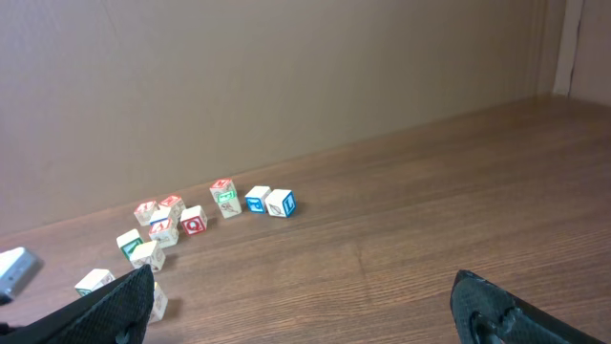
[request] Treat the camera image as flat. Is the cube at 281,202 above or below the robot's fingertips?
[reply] above
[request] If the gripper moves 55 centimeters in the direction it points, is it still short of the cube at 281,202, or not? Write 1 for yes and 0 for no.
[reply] 0
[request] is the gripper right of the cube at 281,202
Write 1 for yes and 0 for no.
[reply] 1
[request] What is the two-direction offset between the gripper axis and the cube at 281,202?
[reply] 3.3 centimeters left, 15.4 centimeters down
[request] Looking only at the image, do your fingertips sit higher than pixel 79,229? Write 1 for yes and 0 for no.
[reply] 0
